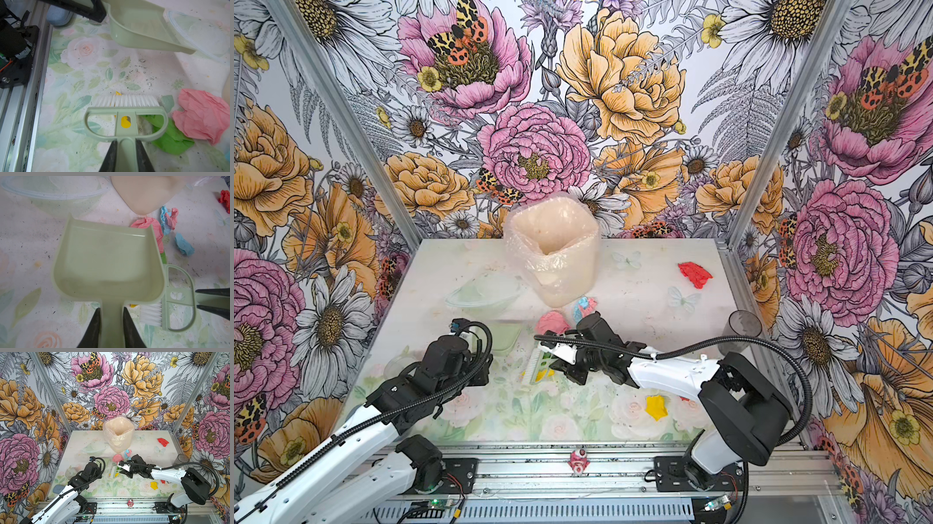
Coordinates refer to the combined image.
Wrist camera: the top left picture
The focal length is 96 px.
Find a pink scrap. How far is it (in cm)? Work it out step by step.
Position in the image: (203, 116)
Endpoints: (195, 138), (210, 93)
Apparent span = √((210 - 195)² + (138 - 93)²) = 47 px
Physical span ≈ 8.8 cm
Depth = focal length · physical span / apparent span = 96 · 8.8 / 47 = 18.0 cm
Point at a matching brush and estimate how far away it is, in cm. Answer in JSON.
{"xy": [125, 117], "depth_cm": 11.9}
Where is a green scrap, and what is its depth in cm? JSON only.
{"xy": [170, 138], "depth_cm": 17.5}
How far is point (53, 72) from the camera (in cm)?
23.9
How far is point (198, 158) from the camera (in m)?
0.171
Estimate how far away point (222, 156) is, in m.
0.173
